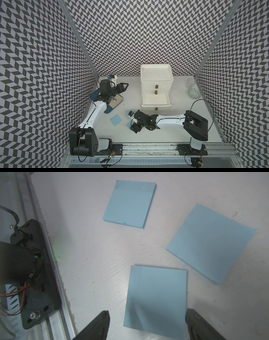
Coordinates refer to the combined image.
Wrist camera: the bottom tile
**Question:** how far till the fingertips are even with the pale blue sticky note seen at x=156, y=299
A: 0.7 cm
B: 2.8 cm
C: 1.4 cm
**Answer:** B

**Question:** what sideways move puts the gripper in line with the pale blue sticky note seen at x=156, y=299?
**Answer:** right: 2.0 cm

